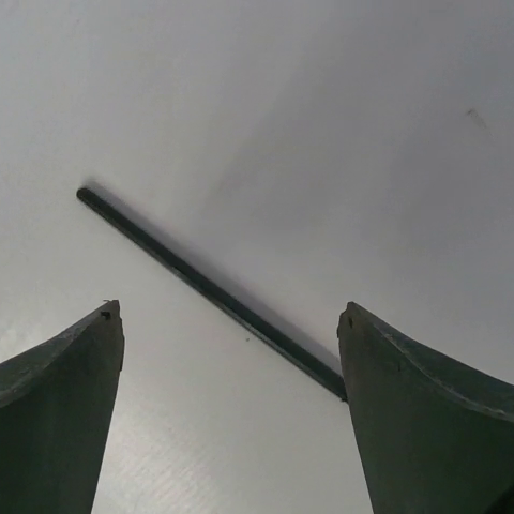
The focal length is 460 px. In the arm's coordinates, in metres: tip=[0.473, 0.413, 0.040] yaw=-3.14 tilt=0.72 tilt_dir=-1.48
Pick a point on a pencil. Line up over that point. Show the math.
Pencil: at (207, 284)
Where the gripper would land: (237, 287)
Error right in the picture ≈ -0.011 m
Error up in the picture ≈ 0.002 m
Picture right, in the arm's axes = (cos(yaw), sin(yaw)) = (cos(-3.14), sin(-3.14)) = (-1.000, -0.002)
Picture up, in the arm's axes = (-sin(yaw), cos(yaw)) = (0.002, -1.000)
Move = error right · picture right + error up · picture up = -0.011 · (-1.000, -0.002) + 0.002 · (0.002, -1.000) = (0.011, -0.002) m
New position = tip + move = (0.473, 0.413) + (0.011, -0.002) = (0.484, 0.411) m
Length of the move = √(0.011² + (-0.002)²) = 0.011 m
Lined up before moving (within 0.02 m)? 0.011 < 0.02, so yes
